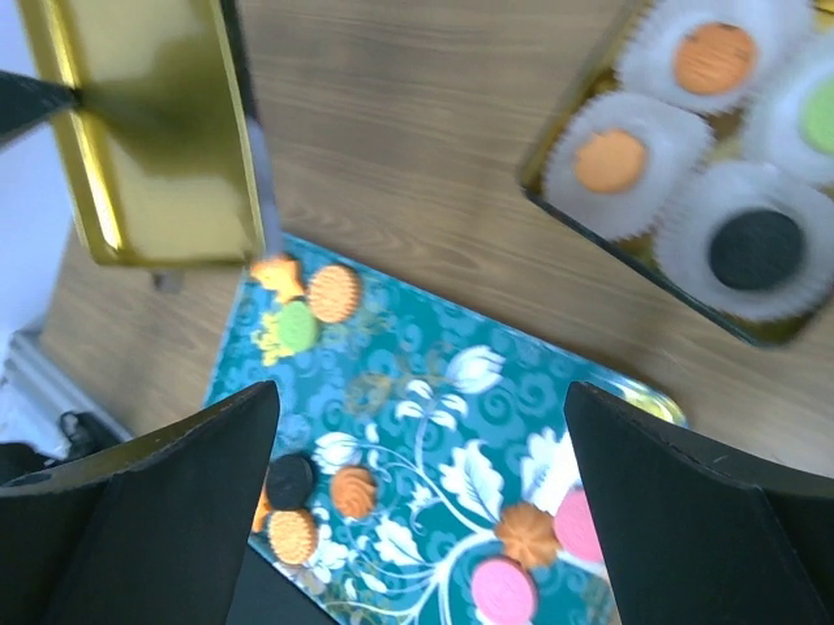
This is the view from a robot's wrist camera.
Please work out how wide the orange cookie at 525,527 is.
34 mm.
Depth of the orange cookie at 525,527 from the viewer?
331 mm.
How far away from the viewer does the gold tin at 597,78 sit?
299 mm.
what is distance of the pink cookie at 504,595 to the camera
339 mm.
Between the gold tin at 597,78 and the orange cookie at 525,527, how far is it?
283 mm.
